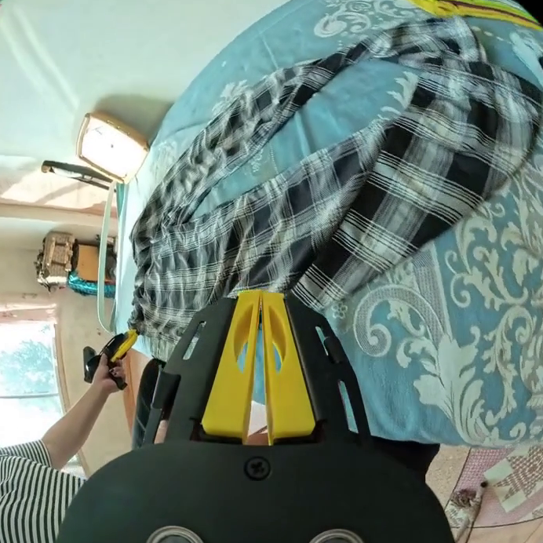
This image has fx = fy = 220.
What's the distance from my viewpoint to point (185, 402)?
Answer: approx. 5.7 cm
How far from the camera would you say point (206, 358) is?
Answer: approx. 7.4 cm
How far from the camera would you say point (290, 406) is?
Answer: approx. 6.1 cm
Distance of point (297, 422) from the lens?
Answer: approx. 5.7 cm
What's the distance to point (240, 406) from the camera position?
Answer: approx. 6.0 cm
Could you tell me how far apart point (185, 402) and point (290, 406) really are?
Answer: approx. 3.4 cm
